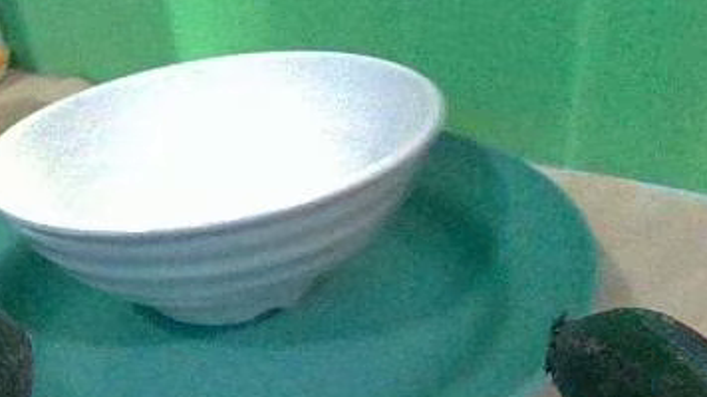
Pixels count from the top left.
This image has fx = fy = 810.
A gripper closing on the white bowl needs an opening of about 11.9 cm.
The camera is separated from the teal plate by 23.8 cm.
